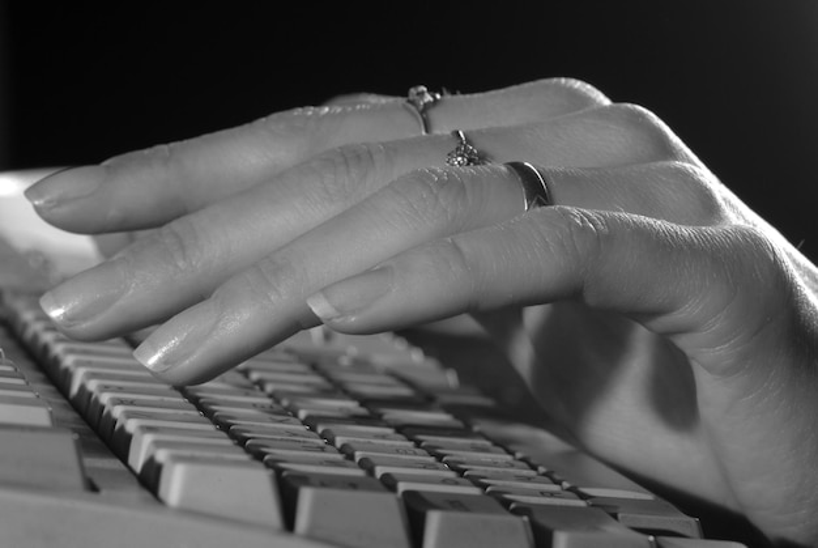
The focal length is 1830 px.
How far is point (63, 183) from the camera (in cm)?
32.5
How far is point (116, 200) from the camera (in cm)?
32.8
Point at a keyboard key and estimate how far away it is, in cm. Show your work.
Location: (222, 489)
Edges: (162, 475), (280, 502)
Apparent size = √((280 - 162)² + (502 - 475)²) = 121 px
True size ≈ 1.6 cm
Depth = focal length · true size / apparent size = 1830 · 1.6 / 121 = 24.2 cm
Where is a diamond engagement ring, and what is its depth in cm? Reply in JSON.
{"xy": [421, 105], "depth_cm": 36.9}
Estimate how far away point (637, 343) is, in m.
0.330
